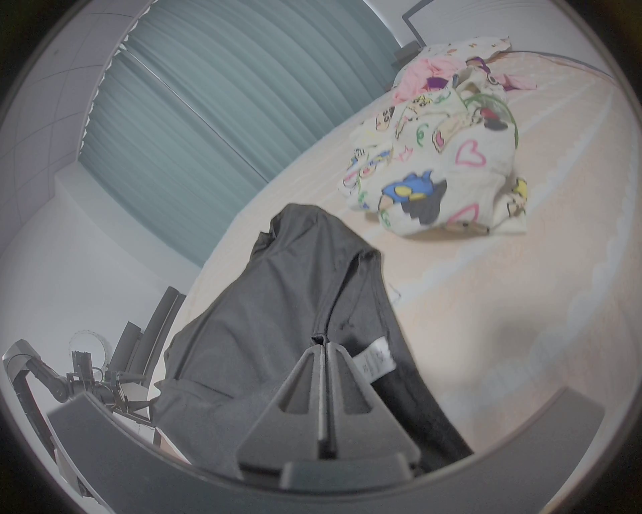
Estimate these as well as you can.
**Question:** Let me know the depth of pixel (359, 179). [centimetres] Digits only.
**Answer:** 17.8

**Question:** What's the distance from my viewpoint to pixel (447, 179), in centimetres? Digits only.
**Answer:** 8.4

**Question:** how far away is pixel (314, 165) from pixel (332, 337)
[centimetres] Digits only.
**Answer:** 55.3

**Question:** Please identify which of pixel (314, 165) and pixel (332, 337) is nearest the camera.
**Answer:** pixel (332, 337)

